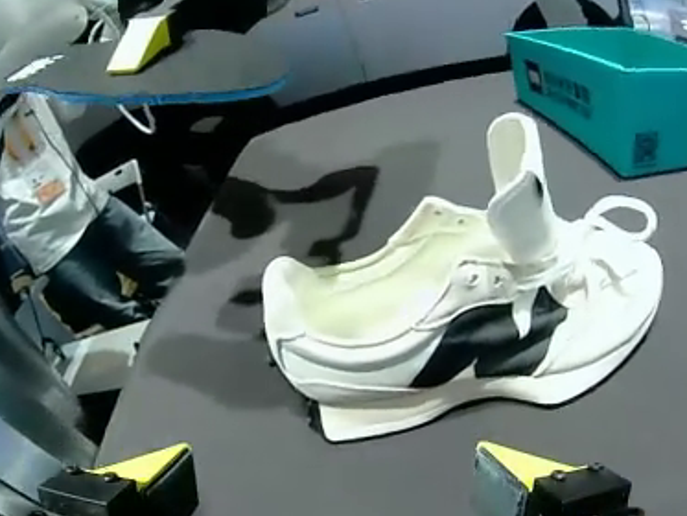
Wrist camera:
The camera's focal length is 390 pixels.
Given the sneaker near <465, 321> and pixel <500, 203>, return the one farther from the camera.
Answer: sneaker near <465, 321>
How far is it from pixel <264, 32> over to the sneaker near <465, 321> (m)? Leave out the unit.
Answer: 2.588
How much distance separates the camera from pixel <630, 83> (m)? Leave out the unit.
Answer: 0.313
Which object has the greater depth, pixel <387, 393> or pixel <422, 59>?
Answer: pixel <422, 59>
